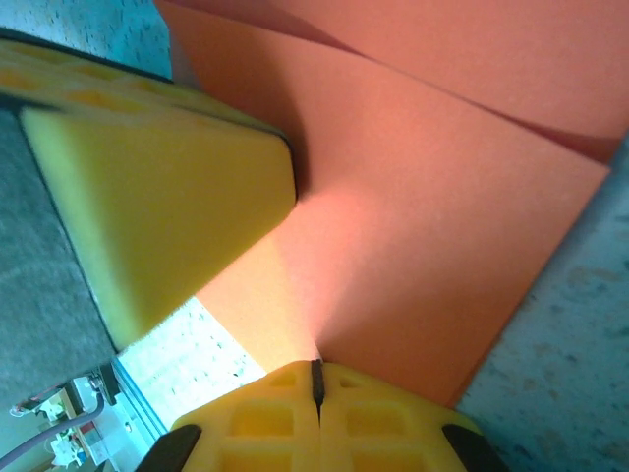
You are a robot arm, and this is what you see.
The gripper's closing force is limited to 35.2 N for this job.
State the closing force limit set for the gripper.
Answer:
The closing force limit is 35.2 N.
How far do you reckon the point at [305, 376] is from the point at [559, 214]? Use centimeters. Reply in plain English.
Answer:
Roughly 5.6 cm.
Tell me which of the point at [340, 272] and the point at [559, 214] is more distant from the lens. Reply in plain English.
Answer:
The point at [340, 272] sits farther back.
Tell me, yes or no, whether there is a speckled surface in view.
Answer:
Yes, a speckled surface is visible.
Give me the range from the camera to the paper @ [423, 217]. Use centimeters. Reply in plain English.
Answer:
The paper @ [423, 217] sits about 5.9 cm away.
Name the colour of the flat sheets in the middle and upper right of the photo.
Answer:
Orange
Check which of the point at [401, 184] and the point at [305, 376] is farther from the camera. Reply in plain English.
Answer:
My answer is the point at [305, 376].
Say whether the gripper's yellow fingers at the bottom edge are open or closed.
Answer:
The gripper's fingers are closed, with their tips together.
